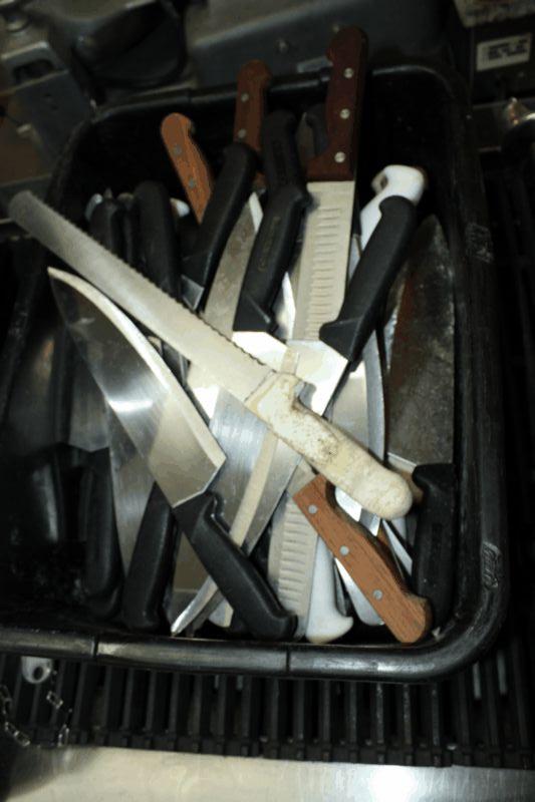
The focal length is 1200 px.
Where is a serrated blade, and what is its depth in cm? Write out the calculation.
Pixel: (140, 297)
Opposite edges: (13, 198), (256, 387)
Size in pixels = √((256 - 13)² + (387 - 198)²) = 308 px
Physical size ≈ 22.0 cm
Distance from the camera = focal length · physical size / size in pixels = 1200 · 22.0 / 308 = 85.7 cm
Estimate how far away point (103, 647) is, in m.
0.803
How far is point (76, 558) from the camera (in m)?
0.940
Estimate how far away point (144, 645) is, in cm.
79.6
